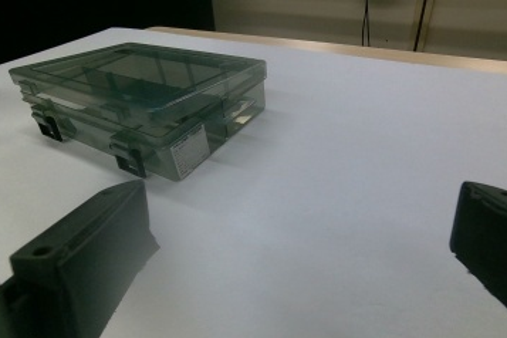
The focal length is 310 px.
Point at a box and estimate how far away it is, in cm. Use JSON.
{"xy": [164, 125], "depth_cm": 20.6}
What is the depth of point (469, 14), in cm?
122.5
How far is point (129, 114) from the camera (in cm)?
20.5
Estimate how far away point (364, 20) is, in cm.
140.3
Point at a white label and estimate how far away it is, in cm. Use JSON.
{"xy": [191, 151], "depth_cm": 22.9}
